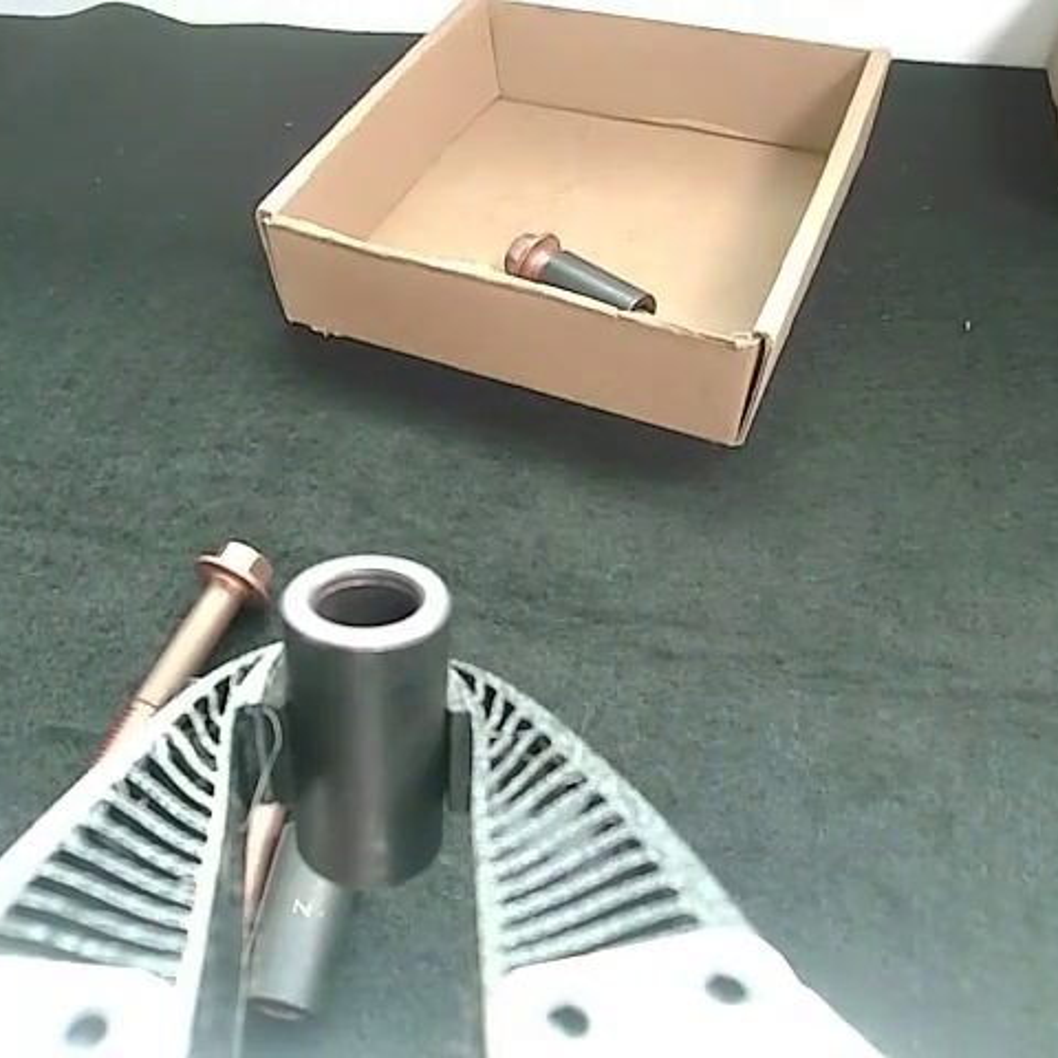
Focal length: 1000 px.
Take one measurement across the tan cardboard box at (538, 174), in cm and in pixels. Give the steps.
Real size ~ 15.5 cm
Edges: (343, 120), (821, 253)
Size in pixels = sqrt((821 - 343)**2 + (253 - 120)**2) = 496 px
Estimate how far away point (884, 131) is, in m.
0.373
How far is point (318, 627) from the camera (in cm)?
11.1
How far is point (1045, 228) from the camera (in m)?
0.325
